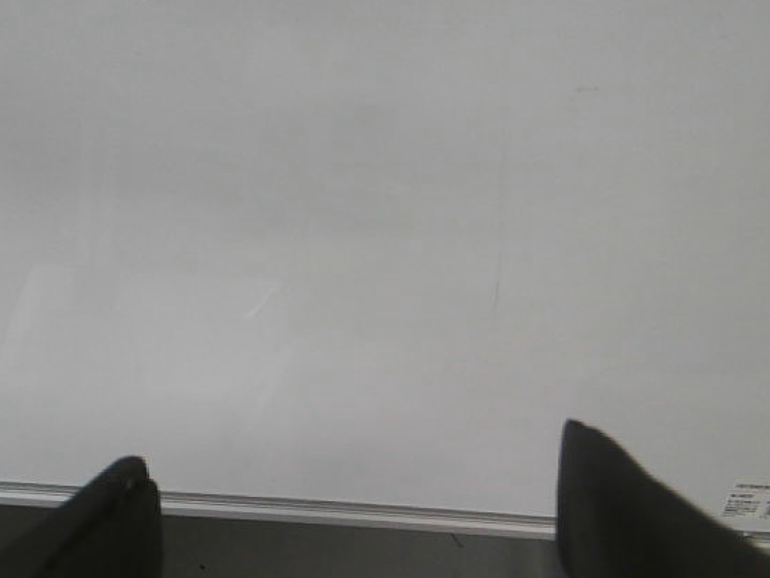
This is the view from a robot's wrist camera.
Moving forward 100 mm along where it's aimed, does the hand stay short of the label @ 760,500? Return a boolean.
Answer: True
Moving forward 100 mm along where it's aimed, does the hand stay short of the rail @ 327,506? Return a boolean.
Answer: True
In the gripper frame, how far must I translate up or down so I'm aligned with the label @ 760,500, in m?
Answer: Down 0.164 m
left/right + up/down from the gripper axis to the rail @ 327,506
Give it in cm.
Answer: Left 1.8 cm, down 17.3 cm
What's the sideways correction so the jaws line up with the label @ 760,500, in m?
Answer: Right 0.226 m
